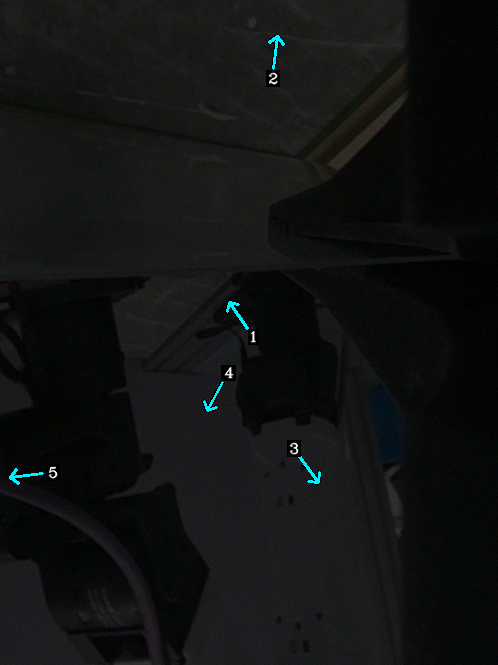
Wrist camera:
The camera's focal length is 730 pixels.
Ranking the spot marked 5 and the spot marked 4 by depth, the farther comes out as the spot marked 4.
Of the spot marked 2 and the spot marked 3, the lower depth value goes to the spot marked 2.
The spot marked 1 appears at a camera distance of 76.2 cm.
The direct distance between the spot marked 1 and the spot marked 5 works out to 42.0 cm.
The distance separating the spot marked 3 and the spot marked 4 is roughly 36.9 cm.
